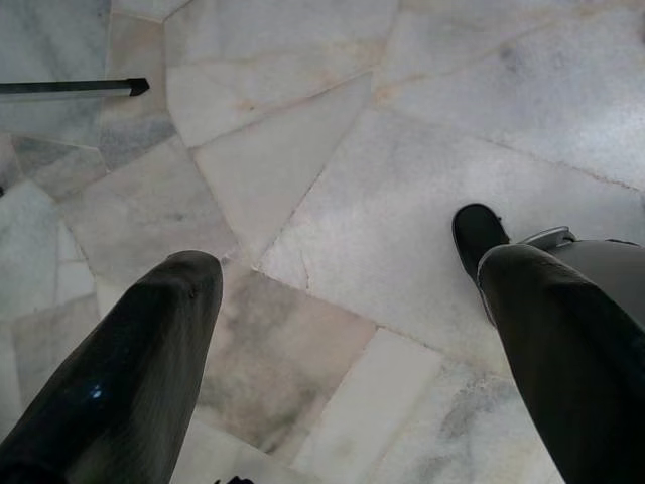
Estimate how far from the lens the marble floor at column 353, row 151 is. It's roughly 64.4cm from the lens.
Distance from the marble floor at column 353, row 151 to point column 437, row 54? About 18.7cm.
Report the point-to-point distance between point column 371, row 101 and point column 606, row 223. That's roughly 37.9cm.
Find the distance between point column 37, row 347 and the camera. 86.4cm, roughly.
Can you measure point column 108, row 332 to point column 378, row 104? Straight line: 62.2cm.
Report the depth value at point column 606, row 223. Depth: 56.9cm.
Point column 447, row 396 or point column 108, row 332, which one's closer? The closer one is point column 108, row 332.
